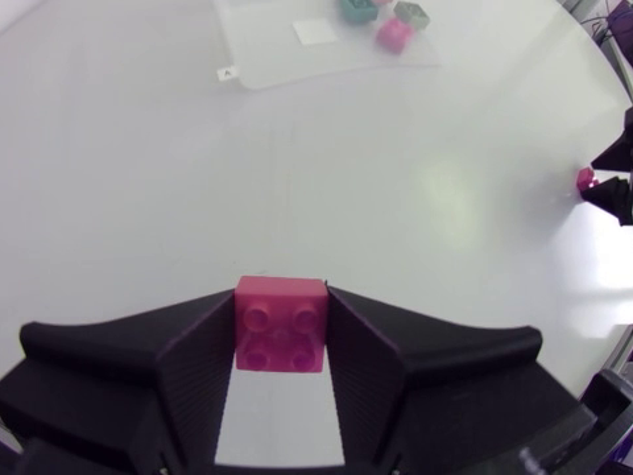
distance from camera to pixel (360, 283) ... 22.6 cm
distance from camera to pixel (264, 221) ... 22.4 cm
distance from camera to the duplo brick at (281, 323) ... 9.5 cm
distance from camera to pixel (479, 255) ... 24.3 cm
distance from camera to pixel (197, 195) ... 22.1 cm
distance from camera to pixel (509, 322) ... 23.8 cm
